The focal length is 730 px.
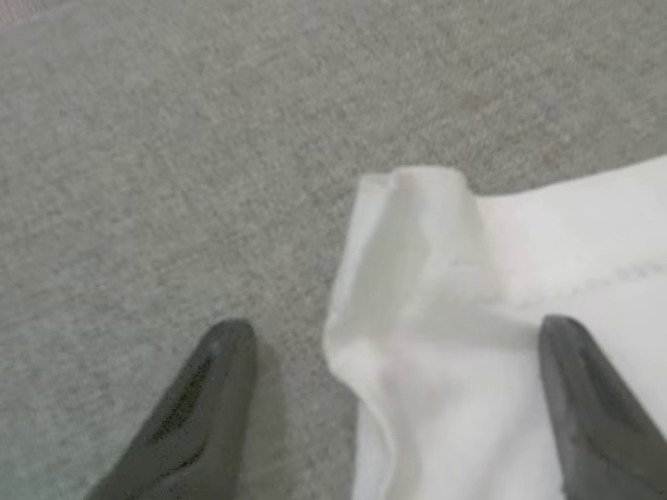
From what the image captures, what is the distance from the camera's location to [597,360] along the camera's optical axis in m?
0.093

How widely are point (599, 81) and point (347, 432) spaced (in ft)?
0.243

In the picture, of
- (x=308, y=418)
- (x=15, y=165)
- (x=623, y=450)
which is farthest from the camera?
(x=15, y=165)

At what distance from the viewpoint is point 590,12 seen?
13.3cm

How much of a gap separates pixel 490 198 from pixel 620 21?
0.047 meters

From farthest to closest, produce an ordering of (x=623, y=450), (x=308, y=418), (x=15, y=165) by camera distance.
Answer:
(x=15, y=165), (x=308, y=418), (x=623, y=450)

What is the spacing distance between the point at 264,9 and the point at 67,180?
49mm

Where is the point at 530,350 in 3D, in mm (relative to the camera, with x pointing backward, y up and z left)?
(-106, -15, -29)

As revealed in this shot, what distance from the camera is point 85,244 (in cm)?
11.3

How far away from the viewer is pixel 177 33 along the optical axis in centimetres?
13.6

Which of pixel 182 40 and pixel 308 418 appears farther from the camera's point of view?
pixel 182 40

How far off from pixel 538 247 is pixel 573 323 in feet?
0.052

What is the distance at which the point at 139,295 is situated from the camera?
0.108 metres

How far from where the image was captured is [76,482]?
9.5 centimetres

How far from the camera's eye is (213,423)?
0.290 feet

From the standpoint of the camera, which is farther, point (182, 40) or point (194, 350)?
point (182, 40)

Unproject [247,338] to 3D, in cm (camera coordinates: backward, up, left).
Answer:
(-10.2, -1.2, 1.2)

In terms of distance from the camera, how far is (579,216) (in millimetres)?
113

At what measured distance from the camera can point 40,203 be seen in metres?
0.118

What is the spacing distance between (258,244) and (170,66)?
4.2 centimetres

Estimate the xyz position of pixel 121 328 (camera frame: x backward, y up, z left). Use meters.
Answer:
(-0.105, -0.011, 0.030)

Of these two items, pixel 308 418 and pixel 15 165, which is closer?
pixel 308 418
